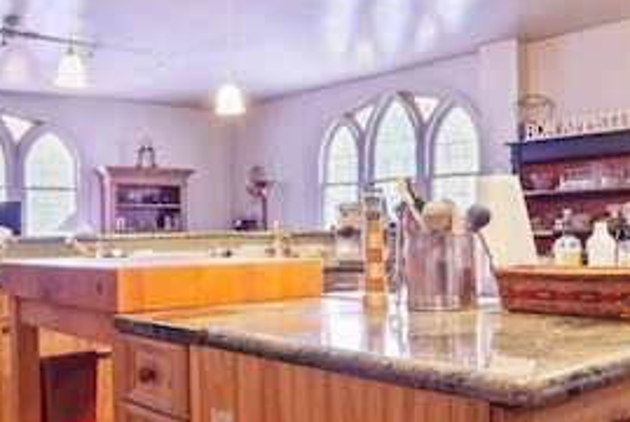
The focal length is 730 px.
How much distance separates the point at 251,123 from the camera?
36.5 feet

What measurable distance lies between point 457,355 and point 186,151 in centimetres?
1022

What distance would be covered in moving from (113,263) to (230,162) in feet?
31.4

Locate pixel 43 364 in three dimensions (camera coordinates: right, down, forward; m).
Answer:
(-1.11, 0.63, 3.09)

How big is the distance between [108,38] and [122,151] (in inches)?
136

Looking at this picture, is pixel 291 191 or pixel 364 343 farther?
pixel 291 191

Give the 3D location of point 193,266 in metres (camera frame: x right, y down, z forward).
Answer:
(-0.30, 0.14, 1.82)

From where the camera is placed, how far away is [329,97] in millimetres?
9732

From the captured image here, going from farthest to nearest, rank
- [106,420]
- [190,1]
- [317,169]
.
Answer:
[317,169] → [190,1] → [106,420]

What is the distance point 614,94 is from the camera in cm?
658

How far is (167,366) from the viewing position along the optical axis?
1.60 metres

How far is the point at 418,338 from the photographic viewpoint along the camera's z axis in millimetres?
1286

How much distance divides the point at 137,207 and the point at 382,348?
9.45 metres

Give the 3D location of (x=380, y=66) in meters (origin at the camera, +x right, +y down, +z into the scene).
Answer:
(0.78, -1.68, 8.52)

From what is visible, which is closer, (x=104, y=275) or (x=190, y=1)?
(x=104, y=275)

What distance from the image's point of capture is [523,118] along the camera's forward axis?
7.18 metres

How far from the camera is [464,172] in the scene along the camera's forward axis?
26.8 ft

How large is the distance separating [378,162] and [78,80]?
5207mm

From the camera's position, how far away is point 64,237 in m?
4.43

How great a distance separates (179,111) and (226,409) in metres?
9.89

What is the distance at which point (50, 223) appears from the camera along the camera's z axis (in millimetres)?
9948

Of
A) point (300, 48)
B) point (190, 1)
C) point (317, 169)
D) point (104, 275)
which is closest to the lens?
point (104, 275)

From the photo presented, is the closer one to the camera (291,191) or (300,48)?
(300,48)
